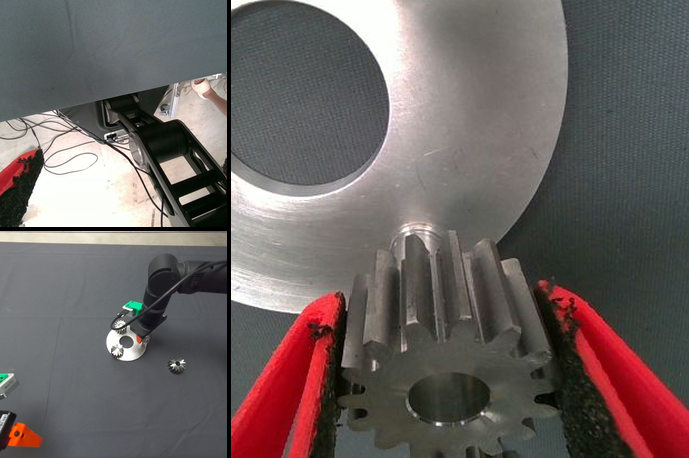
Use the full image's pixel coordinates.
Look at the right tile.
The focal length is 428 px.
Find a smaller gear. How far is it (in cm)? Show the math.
Pixel: (447, 364)
Opposite edges: (345, 340), (547, 340)
Apparent span = 547 - 345 = 202 px
Actual span ≈ 3.6 cm
Depth = focal length × actual span / apparent span = 428 × 3.6 / 202 = 7.6 cm
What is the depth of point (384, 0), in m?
0.095
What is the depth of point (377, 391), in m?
0.079
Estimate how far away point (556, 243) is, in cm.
13.3
